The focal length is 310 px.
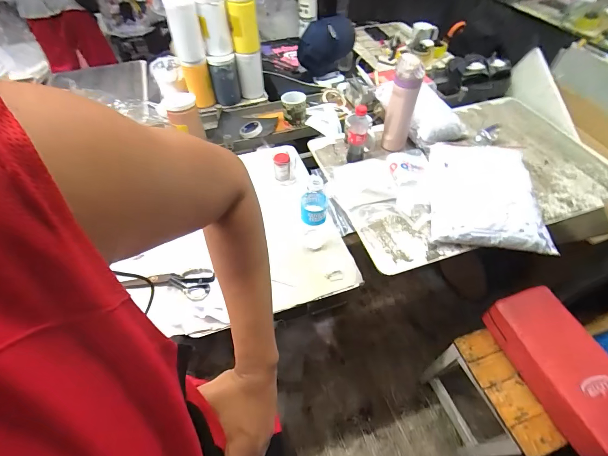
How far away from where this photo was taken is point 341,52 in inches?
51.47

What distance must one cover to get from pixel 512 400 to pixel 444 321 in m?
0.60

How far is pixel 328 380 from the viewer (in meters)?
1.32

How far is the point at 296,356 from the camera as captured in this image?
1349 mm

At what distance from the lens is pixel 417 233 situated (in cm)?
82.1

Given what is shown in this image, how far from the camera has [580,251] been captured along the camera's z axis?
119.9cm

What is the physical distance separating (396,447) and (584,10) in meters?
2.22

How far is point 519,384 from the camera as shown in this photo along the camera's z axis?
35.51 inches

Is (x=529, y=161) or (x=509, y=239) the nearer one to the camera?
(x=509, y=239)

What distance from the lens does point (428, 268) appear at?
4.843ft

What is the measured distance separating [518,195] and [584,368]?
491 mm

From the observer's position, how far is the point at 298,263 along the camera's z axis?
2.521 ft

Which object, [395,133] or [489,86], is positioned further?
[489,86]

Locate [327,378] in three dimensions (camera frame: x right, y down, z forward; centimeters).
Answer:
(10.1, 64.8, 135.6)

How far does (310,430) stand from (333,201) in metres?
0.91

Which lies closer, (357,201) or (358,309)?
(357,201)

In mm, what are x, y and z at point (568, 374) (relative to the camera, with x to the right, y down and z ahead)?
(681, 378, 807)

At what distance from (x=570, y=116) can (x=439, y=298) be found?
899 millimetres

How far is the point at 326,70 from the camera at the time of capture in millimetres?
1305

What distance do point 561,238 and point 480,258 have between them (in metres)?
0.29

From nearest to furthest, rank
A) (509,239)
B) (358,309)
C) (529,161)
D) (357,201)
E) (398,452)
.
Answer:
(509,239), (357,201), (529,161), (398,452), (358,309)

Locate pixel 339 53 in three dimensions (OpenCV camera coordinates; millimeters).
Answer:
(148, -726, 1304)

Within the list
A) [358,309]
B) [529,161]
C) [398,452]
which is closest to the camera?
[529,161]
